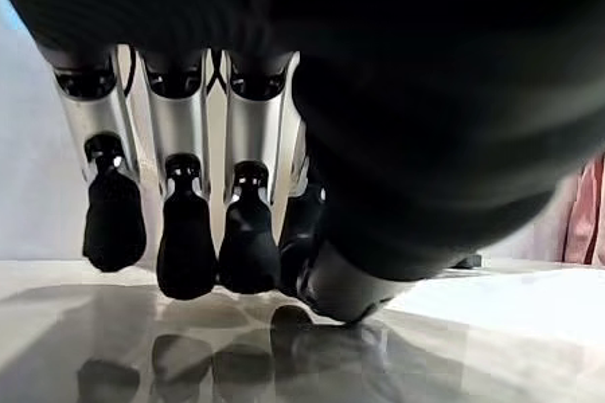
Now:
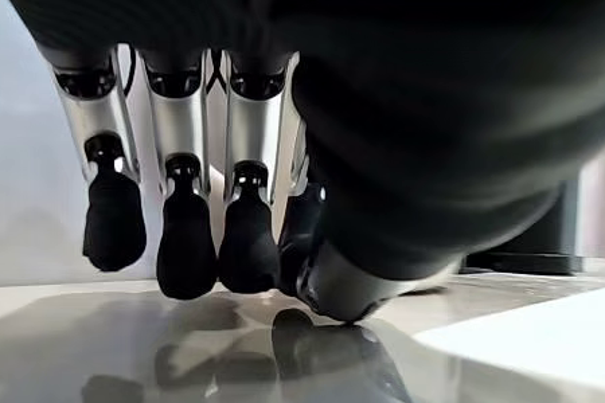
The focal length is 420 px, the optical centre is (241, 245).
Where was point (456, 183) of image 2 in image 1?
on the gripper
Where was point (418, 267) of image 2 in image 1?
on the gripper
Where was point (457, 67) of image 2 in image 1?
on the gripper
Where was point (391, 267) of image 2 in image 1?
on the gripper
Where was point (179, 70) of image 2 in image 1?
on the gripper
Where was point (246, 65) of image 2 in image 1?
on the gripper
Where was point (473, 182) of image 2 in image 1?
on the gripper
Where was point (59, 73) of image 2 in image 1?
on the gripper
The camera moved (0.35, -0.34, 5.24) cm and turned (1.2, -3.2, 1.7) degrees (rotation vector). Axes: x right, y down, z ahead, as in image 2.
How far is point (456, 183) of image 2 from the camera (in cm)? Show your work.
Match in image 1: it moves with the camera, so can't triangulate
Depth by eye ~ 6.5 cm
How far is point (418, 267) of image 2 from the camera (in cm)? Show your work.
Match in image 1: it moves with the camera, so can't triangulate
Depth by eye ~ 8.7 cm
